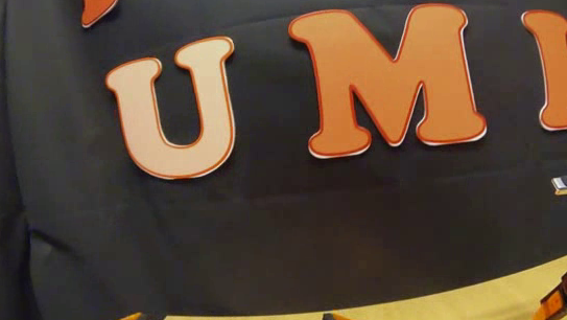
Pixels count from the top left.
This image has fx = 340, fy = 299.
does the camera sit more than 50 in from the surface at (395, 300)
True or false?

False.

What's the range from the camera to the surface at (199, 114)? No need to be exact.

27 in.

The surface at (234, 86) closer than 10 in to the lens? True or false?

False.

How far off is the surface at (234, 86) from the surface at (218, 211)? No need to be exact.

12 in.

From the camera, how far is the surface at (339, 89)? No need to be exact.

26 in.

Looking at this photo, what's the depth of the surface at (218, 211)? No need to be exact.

28 in.

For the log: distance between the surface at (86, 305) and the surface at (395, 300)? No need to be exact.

31 in.

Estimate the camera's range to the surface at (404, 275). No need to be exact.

28 in.

